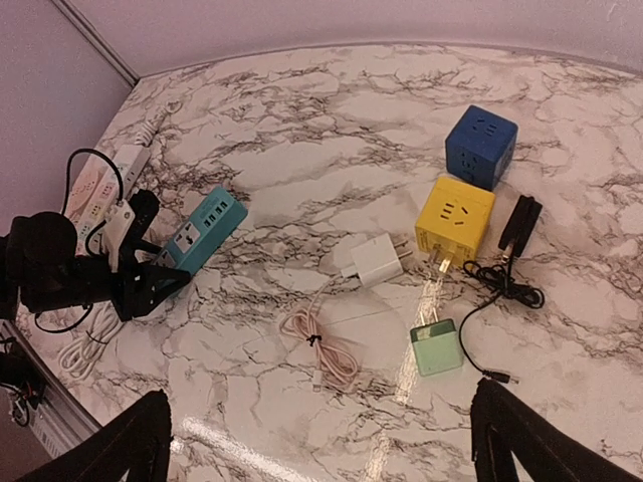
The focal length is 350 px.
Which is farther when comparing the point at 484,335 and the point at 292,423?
the point at 292,423

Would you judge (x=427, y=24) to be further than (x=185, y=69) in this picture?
No

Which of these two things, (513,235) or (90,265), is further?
(90,265)

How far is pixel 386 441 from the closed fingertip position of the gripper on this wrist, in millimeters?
240

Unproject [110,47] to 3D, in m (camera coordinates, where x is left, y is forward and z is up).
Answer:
(0.551, 0.729, 0.516)

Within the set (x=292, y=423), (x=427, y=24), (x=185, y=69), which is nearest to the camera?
(x=292, y=423)

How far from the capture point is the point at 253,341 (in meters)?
0.37

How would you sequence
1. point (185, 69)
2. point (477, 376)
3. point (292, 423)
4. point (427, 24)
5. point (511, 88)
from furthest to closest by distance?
1. point (185, 69)
2. point (427, 24)
3. point (511, 88)
4. point (292, 423)
5. point (477, 376)

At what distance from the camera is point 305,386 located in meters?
0.33

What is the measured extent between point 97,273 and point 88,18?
0.75 meters

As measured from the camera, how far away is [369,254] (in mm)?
336

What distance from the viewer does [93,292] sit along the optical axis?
33.0 centimetres

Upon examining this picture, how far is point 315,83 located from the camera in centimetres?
51.4

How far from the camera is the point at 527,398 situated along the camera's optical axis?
25.0 centimetres

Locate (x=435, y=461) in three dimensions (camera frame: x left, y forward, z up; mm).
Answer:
(-110, 256, -201)

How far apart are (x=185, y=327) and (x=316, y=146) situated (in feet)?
0.96

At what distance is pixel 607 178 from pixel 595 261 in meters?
0.11

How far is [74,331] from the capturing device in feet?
1.58

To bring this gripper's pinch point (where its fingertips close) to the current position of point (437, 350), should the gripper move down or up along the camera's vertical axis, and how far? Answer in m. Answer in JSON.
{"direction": "down", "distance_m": 0.045}

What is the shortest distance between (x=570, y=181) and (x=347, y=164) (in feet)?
0.89

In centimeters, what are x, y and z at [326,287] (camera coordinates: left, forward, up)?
(-1.3, 36.6, -5.2)

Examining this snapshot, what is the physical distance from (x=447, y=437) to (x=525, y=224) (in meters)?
0.21

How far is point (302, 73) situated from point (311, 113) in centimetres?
10.7

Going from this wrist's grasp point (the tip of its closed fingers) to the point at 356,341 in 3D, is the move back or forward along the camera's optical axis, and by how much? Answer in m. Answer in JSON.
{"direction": "forward", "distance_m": 0.237}

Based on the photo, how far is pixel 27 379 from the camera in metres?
0.46

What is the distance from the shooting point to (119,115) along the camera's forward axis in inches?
29.09

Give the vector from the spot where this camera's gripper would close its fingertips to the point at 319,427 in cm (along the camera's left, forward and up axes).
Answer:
(-0.5, 21.2, -13.3)
